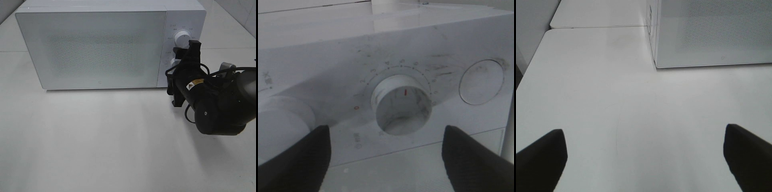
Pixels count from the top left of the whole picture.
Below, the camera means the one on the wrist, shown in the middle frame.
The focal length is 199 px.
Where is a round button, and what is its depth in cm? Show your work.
Position in the image: (481, 82)
Opposite edges: (463, 100), (499, 64)
Size in the image = √((499 - 463)² + (100 - 64)²) = 51 px
Actual size ≈ 3.6 cm
Depth = focal length · actual size / size in the image = 199 · 3.6 / 51 = 14.0 cm
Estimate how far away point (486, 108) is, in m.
0.157
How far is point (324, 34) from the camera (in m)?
0.129
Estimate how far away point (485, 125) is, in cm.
16.4
